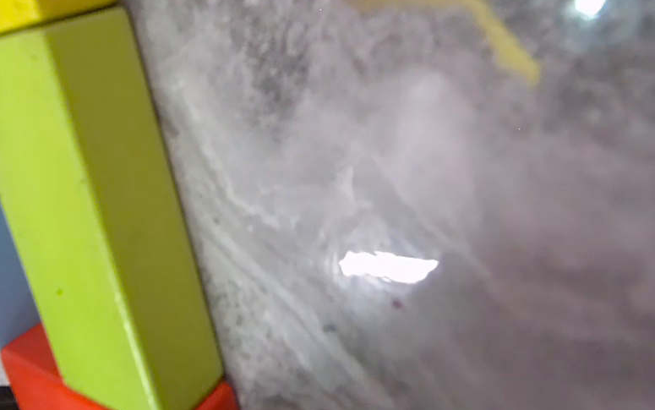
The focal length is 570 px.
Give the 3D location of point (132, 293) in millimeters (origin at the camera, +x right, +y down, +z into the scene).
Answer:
(-29, 12, 82)

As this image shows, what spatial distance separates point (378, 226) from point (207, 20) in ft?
0.106

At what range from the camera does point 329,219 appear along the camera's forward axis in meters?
0.074

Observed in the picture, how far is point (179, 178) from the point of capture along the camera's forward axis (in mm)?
87

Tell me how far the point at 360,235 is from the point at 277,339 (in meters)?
0.026

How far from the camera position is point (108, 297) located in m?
0.083

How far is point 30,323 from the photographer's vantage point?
0.129m

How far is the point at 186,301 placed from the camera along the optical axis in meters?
0.092

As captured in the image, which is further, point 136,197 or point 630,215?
point 136,197

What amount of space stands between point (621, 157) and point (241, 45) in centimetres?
4.2

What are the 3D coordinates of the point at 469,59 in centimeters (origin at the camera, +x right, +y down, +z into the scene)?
(1.3, -1.3, 5.6)

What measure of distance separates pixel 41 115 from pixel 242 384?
0.053 m

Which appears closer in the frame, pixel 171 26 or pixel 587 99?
pixel 587 99

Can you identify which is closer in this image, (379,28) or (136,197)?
(379,28)

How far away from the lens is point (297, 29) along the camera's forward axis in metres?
0.064

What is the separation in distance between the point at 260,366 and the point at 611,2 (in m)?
0.070

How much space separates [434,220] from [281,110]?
0.87 inches

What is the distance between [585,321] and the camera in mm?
61

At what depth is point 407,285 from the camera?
0.071 meters

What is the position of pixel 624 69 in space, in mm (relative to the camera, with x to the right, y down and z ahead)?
(24, -11, 50)

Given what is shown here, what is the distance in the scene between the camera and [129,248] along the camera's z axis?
0.267 ft
